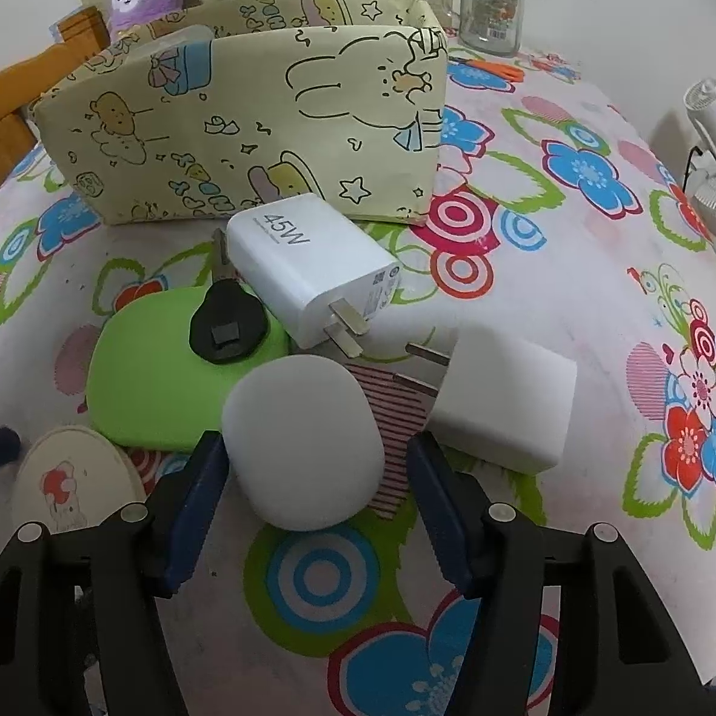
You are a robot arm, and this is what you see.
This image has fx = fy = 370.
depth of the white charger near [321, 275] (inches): 4.8
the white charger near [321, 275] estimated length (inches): 2.6
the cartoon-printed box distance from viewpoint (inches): 4.4
